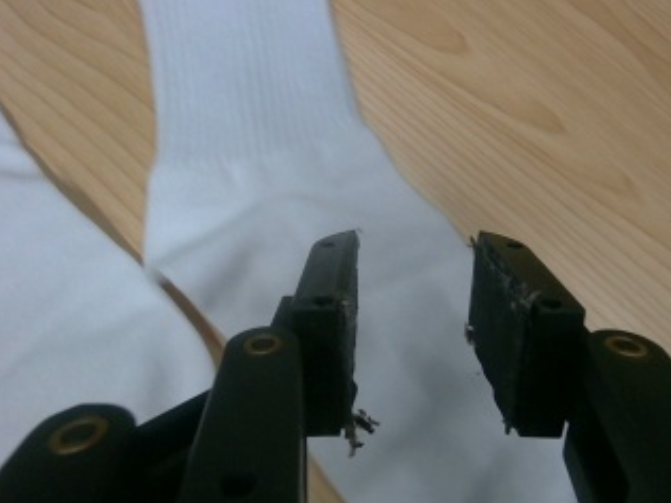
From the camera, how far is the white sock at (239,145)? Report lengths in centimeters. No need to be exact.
17
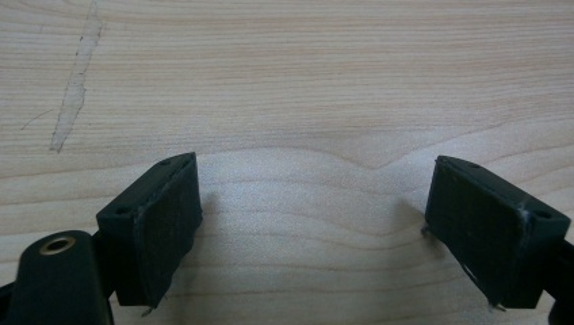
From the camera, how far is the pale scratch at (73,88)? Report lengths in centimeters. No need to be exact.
12
